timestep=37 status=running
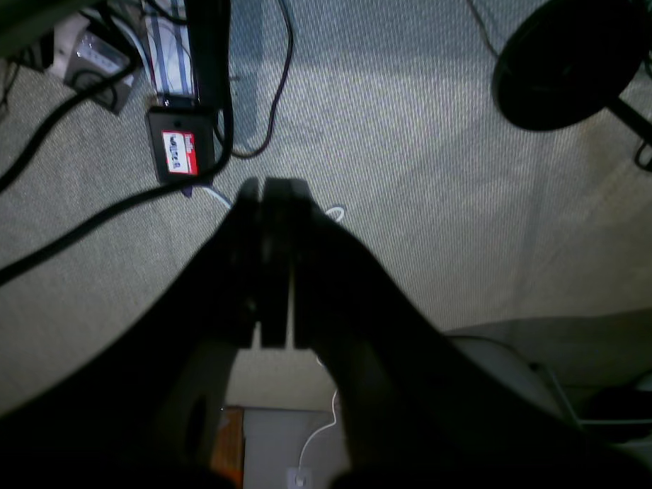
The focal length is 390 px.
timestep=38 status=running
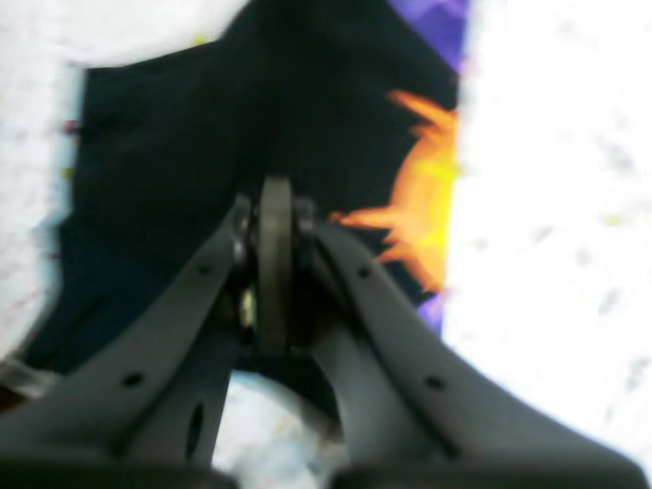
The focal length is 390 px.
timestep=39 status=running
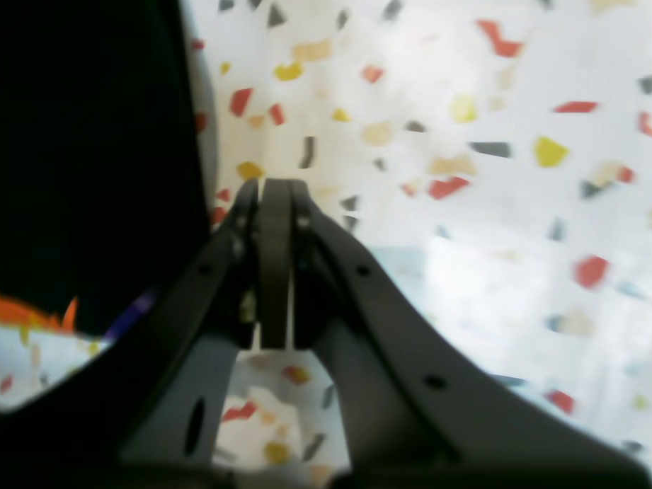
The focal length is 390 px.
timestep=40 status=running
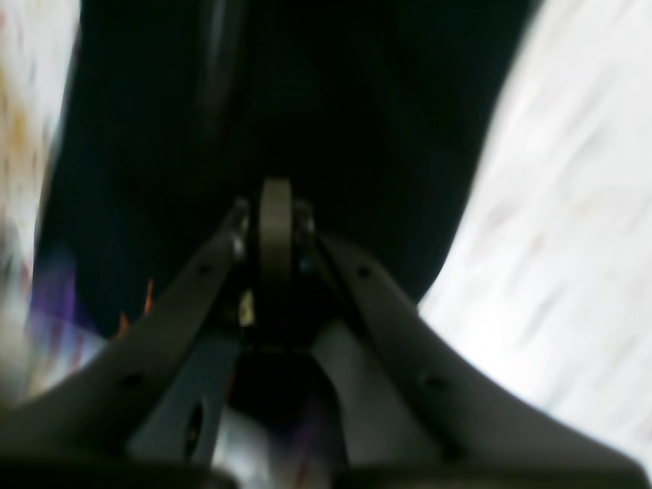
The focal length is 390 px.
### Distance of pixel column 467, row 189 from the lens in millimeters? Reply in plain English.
The picture puts pixel column 467, row 189 at a depth of 178 mm.

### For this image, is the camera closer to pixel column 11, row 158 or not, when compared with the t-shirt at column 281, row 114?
no

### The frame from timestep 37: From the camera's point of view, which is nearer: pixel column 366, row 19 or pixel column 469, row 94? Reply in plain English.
Between pixel column 366, row 19 and pixel column 469, row 94, the lens is nearest to pixel column 366, row 19.

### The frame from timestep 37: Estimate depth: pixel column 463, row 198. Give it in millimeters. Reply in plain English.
The picture puts pixel column 463, row 198 at a depth of 618 mm.

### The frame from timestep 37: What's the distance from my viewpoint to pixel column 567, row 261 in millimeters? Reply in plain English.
The depth of pixel column 567, row 261 is 733 mm.

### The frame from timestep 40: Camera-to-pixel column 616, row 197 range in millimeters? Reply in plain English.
Measured from the camera, pixel column 616, row 197 is 169 mm away.

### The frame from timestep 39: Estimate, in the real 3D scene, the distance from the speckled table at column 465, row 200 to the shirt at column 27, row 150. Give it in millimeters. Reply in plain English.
From the speckled table at column 465, row 200 to the shirt at column 27, row 150 it is 221 mm.

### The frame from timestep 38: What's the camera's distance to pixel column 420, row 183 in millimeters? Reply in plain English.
Pixel column 420, row 183 appears at a camera distance of 188 mm.

